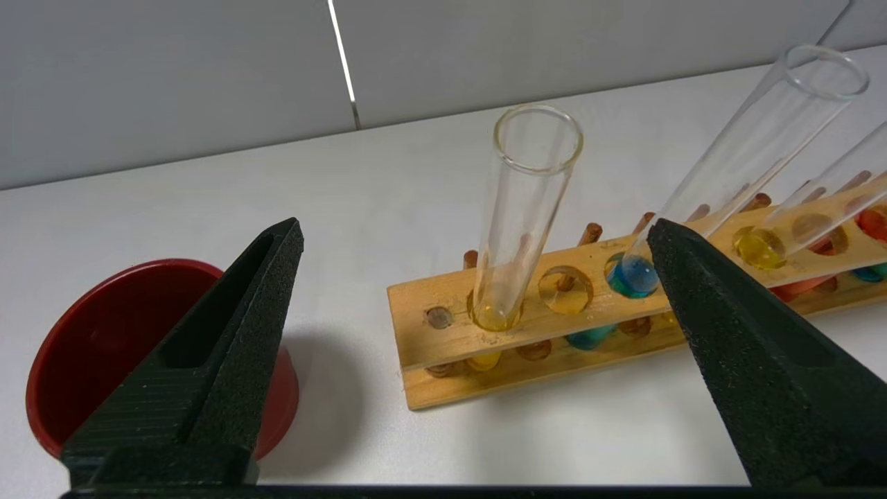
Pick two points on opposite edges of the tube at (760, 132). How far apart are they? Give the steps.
Real size ≈ 10.7 cm
Edge pixels: (608, 277), (843, 54)
Size in the image = √((843 − 608)² + (277 − 54)²) = 324 px
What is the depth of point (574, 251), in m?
0.195
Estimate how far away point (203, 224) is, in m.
0.314
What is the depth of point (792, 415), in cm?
7.1
